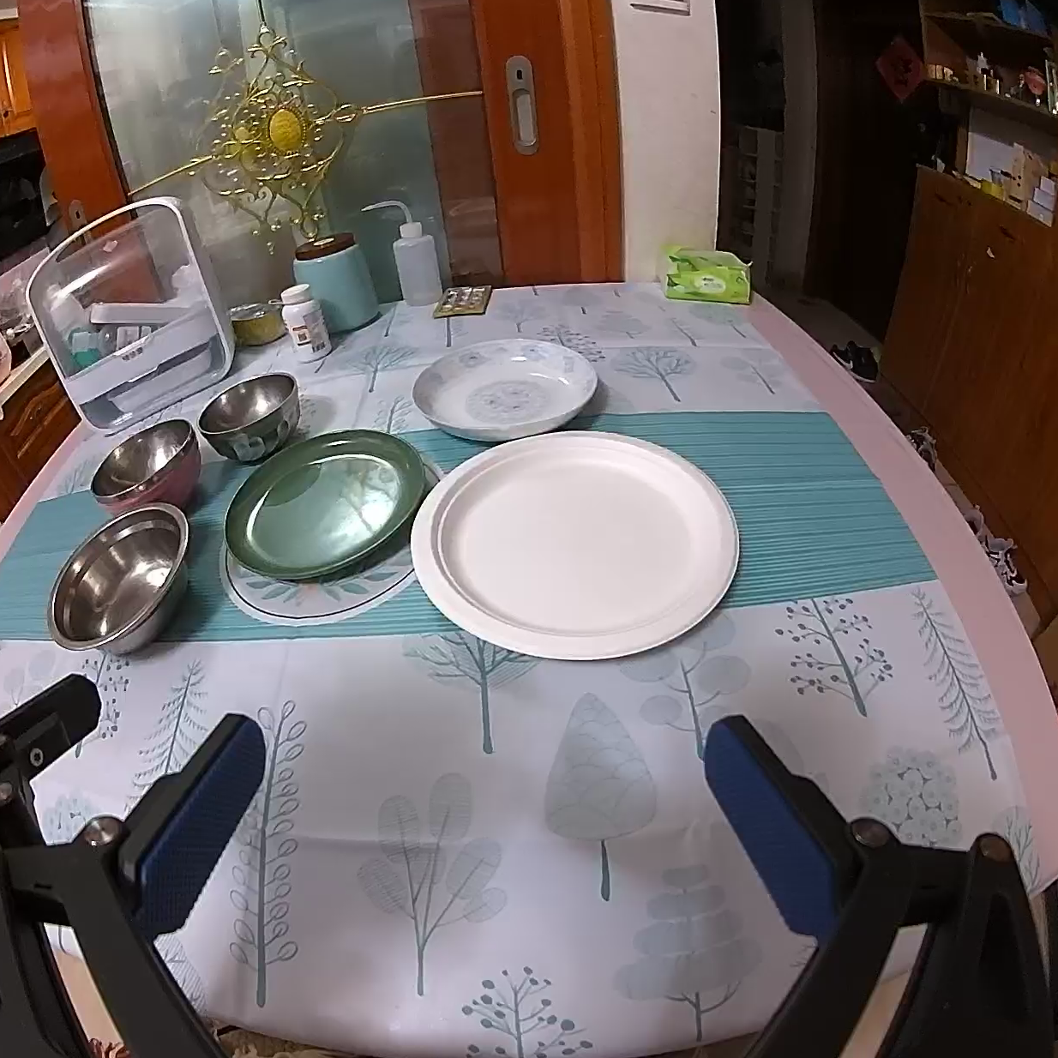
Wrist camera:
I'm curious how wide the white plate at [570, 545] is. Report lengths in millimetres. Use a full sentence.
The physical width of the white plate at [570, 545] comes out to 224 millimeters.
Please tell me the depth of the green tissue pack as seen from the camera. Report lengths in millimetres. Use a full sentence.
The depth of the green tissue pack is 642 millimeters.
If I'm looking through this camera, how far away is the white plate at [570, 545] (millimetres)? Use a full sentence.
In this image, the depth of the white plate at [570, 545] is roughly 370 millimeters.
